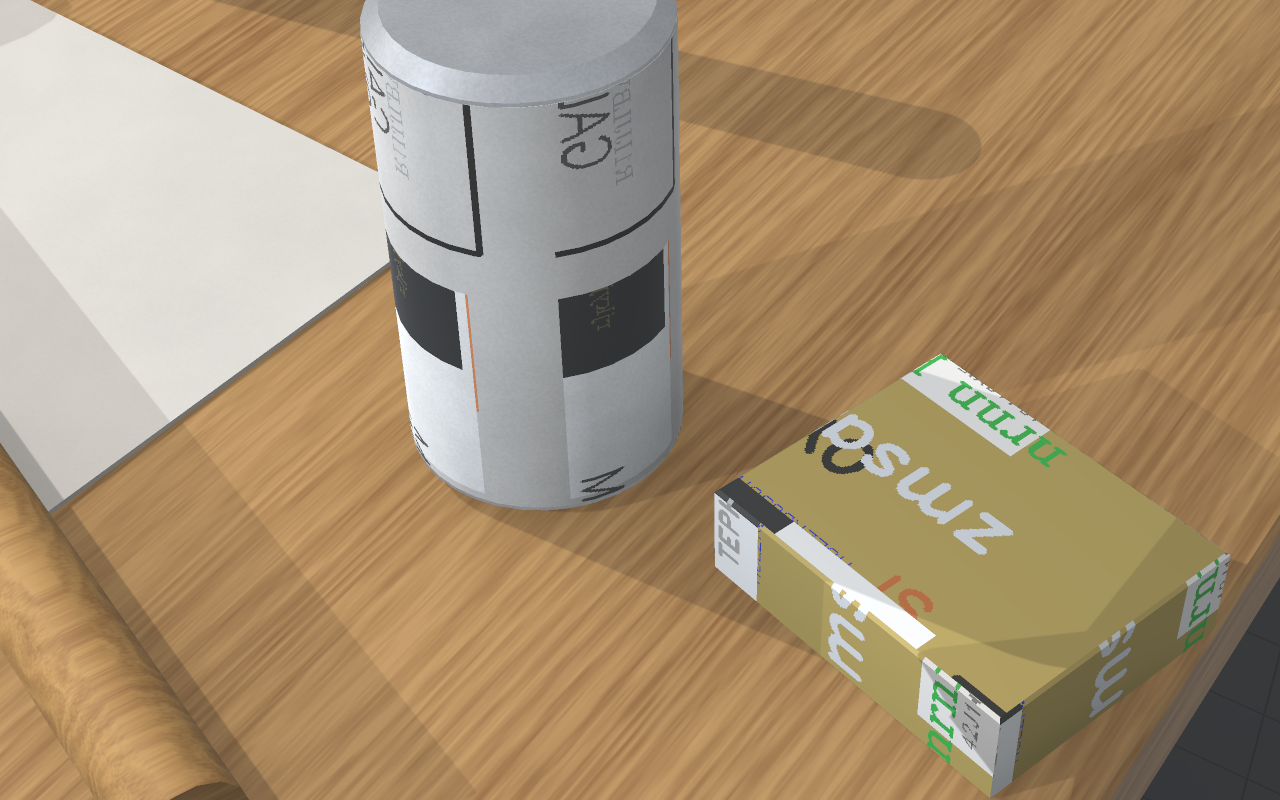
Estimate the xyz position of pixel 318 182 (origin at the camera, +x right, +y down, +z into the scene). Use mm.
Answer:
(-89, -60, 611)

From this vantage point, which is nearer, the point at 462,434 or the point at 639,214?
the point at 639,214

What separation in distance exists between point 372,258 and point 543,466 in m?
0.111

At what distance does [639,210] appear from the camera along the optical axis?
1.525ft

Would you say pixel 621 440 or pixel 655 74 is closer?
pixel 655 74

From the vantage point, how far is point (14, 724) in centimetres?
47.2

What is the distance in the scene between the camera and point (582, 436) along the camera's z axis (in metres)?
0.497

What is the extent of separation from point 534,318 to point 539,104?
0.055 m

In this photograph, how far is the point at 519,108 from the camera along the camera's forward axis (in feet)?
1.425

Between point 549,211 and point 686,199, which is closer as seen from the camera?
point 549,211

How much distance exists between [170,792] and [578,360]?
12.8 cm

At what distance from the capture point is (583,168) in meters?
0.448

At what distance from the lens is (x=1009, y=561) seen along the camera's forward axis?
466mm

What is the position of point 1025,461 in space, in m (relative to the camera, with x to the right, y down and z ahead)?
(0.086, 0.014, 0.488)

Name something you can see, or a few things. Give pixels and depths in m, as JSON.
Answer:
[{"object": "can", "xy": [533, 238], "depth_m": 0.456}]

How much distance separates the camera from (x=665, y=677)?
47.8cm

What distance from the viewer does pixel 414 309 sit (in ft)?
1.595

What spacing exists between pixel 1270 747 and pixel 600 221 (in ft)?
1.978
